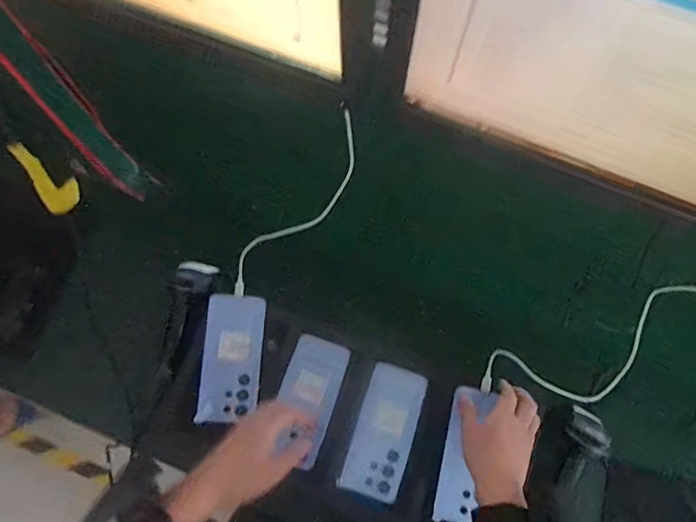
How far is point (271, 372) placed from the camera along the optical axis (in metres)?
0.69

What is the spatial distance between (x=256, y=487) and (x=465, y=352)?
13.14 inches

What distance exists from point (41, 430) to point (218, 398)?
0.99 m

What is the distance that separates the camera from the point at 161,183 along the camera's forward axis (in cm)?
83.5

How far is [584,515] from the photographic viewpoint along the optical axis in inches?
25.96

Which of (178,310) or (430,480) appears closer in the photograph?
(430,480)

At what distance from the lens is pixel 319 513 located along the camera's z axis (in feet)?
2.07

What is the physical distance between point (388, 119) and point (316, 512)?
20.44 inches

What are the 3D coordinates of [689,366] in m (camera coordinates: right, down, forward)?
(0.463, 0.143, 0.678)

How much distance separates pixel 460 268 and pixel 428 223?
0.08 m

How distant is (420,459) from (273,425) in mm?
243

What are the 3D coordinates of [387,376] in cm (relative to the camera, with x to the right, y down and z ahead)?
(5.4, 16.1, 69.2)

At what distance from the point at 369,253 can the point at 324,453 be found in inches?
10.89

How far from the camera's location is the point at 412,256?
2.297ft

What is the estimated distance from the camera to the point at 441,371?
0.69 metres

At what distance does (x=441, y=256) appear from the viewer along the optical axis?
2.306 ft

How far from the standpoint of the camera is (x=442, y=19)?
0.903 feet

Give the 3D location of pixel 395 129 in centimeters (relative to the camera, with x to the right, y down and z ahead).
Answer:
(6.6, -18.0, 68.6)

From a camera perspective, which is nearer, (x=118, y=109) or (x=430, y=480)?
(x=430, y=480)

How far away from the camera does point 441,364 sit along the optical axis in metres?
0.69
